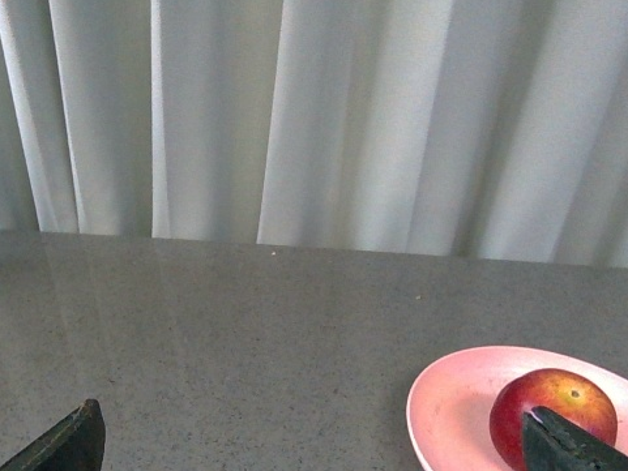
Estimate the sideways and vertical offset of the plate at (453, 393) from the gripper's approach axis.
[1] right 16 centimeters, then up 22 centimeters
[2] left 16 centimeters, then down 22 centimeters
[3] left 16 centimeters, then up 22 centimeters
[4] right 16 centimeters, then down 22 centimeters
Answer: [4] right 16 centimeters, then down 22 centimeters
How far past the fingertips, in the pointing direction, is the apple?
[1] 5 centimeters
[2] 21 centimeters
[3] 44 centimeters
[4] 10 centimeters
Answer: [2] 21 centimeters
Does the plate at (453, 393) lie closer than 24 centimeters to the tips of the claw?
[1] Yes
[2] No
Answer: [2] No
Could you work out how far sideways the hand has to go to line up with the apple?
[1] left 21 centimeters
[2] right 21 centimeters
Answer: [2] right 21 centimeters
